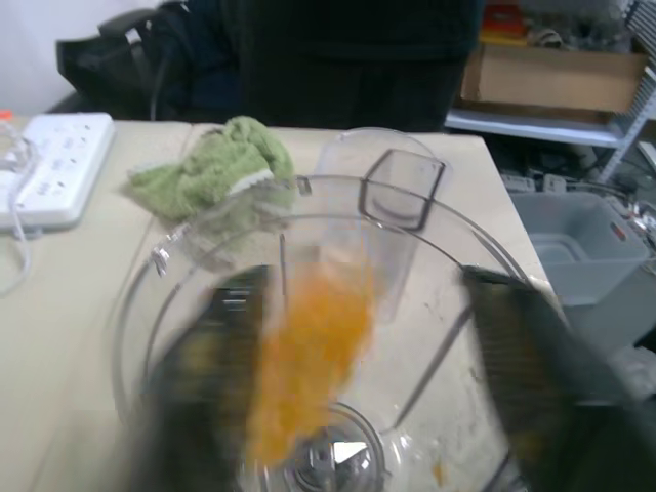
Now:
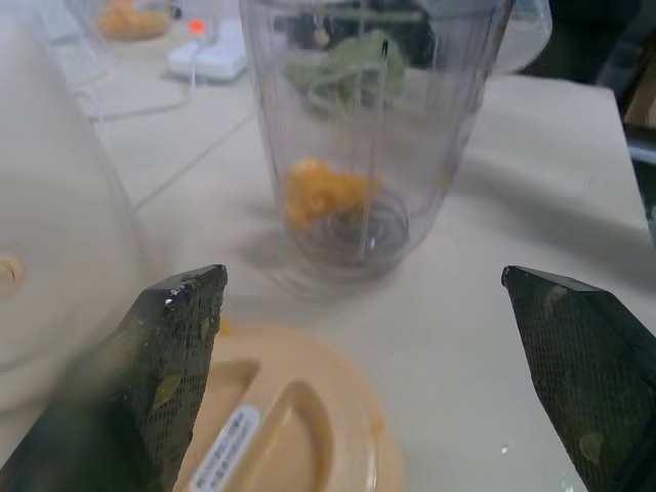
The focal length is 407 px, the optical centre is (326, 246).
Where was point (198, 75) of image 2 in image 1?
[27, 226]
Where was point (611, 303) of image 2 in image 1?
on the gripper
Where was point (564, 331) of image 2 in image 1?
on the gripper
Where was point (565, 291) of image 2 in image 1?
on the gripper
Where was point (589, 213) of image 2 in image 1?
hidden
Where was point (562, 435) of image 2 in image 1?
on the gripper
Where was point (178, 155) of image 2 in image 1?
[52, 390]
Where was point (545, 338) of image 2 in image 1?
on the gripper
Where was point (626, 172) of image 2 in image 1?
[526, 245]
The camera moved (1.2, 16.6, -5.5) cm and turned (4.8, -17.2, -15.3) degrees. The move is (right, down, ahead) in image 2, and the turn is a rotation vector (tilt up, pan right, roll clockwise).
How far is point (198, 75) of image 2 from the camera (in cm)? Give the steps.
In image 1: (27, 226)
Lens distortion: small
With the camera's turn undone = (27, 226) rotated by (-4.8, 17.2, 15.3) degrees = (194, 209)
Shift in y = 209 − 75 = 134 px
Pixels from centre = 209 − 246 = -37 px
Depth = (focal length × move down − pixels from centre × move ahead) ÷ shift = (407 × 16.6 − (-37) × (-5.5)) ÷ 134 = (6756.2 − 203.5) ÷ 134 = 6552.7 ÷ 134 = 48.9 cm
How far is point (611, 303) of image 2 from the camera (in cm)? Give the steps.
In image 1: it moves with the camera, so can't triangulate
Estimated depth ≈ 7.0 cm
